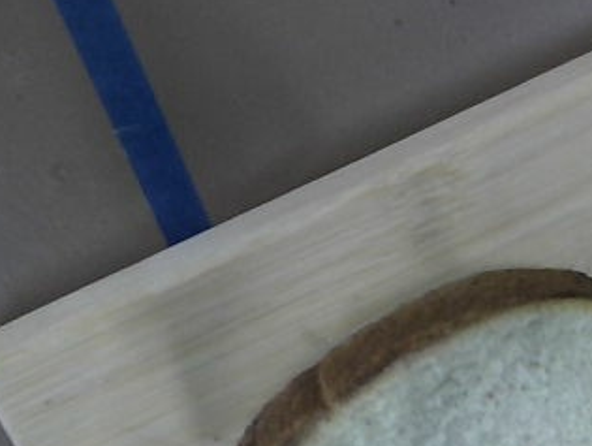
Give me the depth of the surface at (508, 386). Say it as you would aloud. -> eighteen centimetres
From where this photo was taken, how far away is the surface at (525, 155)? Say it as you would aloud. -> eighteen centimetres
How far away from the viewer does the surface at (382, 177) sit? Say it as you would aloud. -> seventeen centimetres
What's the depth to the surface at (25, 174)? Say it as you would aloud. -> seventeen centimetres
